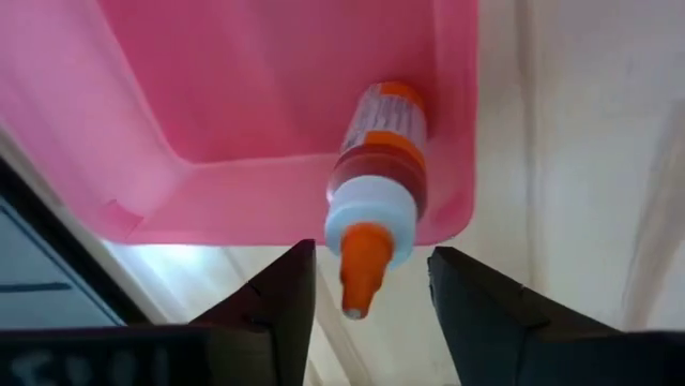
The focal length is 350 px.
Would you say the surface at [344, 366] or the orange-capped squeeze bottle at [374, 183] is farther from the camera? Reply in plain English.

The surface at [344, 366].

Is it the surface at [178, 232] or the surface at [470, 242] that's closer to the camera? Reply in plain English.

The surface at [178, 232] is nearer the lens.

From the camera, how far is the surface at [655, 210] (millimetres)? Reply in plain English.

I'd estimate 183 mm.

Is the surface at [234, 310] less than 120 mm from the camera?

yes

